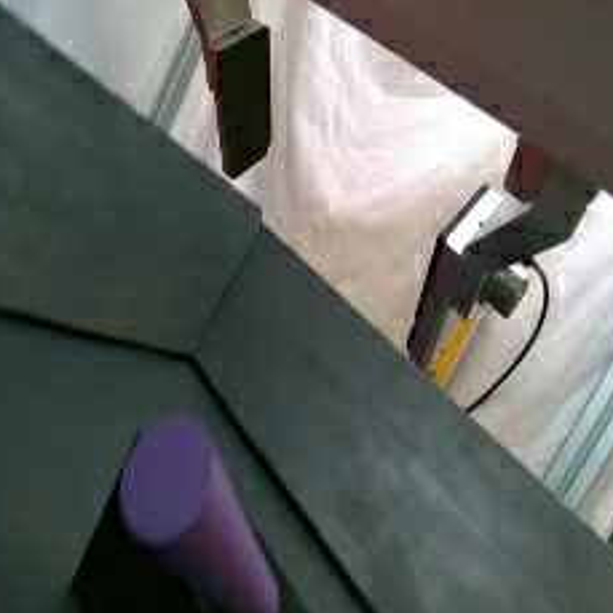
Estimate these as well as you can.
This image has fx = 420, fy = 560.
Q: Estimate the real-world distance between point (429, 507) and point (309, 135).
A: They're about 0.528m apart.
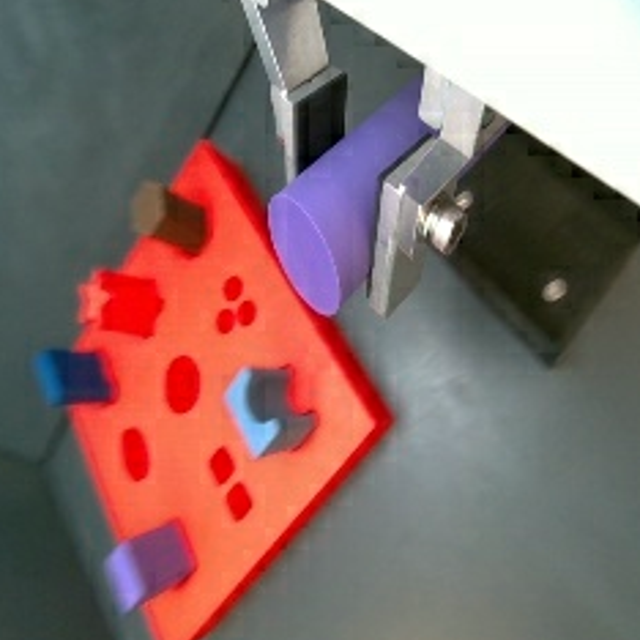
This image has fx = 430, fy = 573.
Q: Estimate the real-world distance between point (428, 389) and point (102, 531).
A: They're about 0.360m apart.
